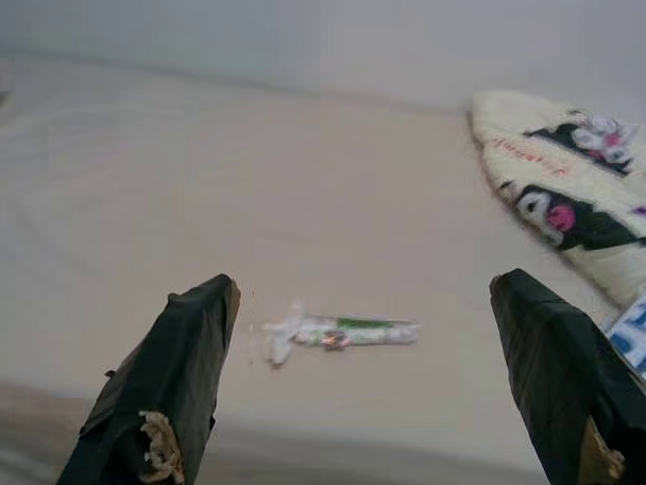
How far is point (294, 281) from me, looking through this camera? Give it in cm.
around 58 cm

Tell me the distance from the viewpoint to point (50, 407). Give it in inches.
around 18 in

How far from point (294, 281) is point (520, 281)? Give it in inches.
around 19 in

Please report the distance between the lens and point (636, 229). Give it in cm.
around 59 cm

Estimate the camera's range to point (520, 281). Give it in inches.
around 4 in

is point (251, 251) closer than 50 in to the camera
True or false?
true

